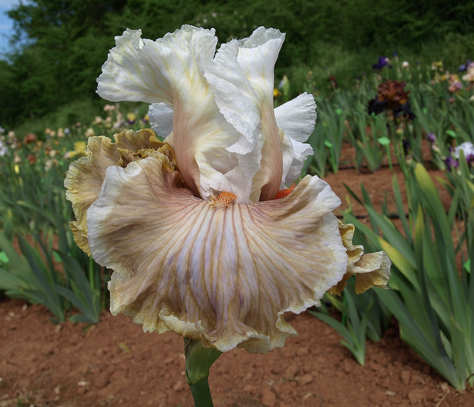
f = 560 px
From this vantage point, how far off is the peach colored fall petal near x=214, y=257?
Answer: around 0.242 m
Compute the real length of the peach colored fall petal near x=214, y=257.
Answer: around 0.111 m
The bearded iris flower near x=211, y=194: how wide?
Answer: around 0.159 m
